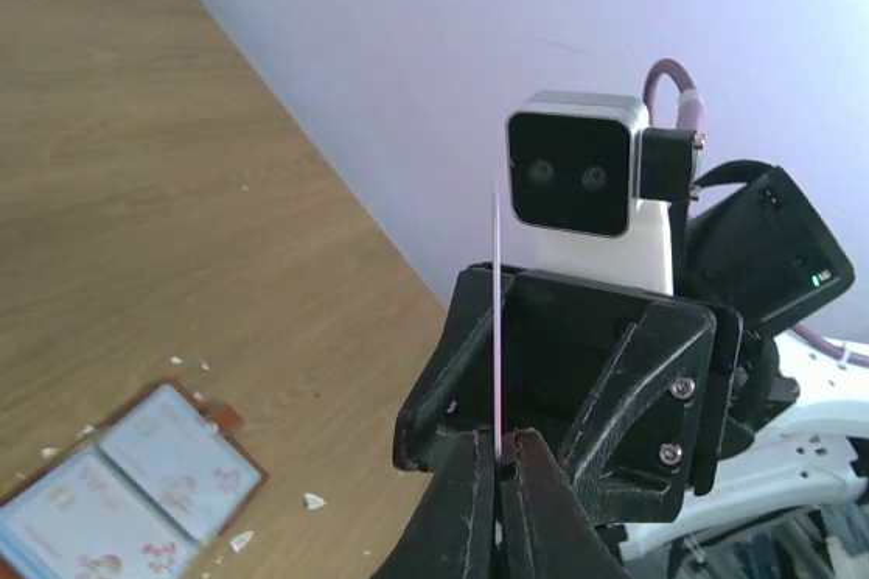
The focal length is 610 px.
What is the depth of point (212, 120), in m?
0.644
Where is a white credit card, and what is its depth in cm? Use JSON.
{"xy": [164, 445], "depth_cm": 39.6}
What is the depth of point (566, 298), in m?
0.202
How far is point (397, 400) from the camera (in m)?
0.609
